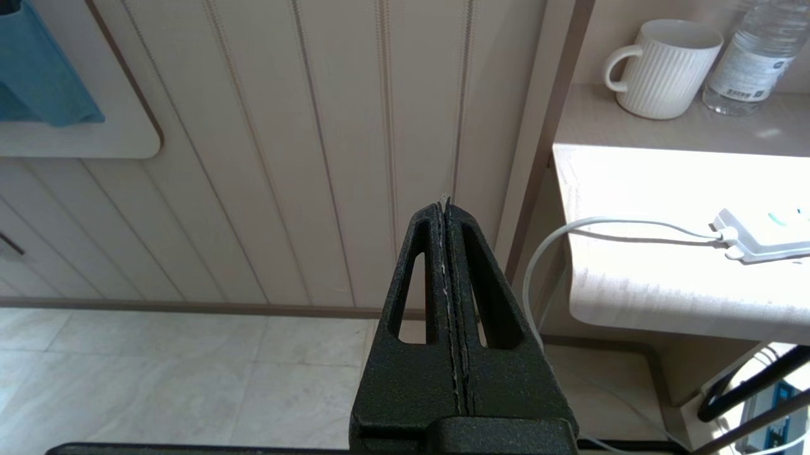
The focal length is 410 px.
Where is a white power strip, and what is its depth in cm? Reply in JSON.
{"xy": [766, 234], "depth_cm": 37.1}
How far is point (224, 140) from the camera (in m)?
0.74
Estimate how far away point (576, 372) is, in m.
1.05
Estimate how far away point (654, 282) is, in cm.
38.0
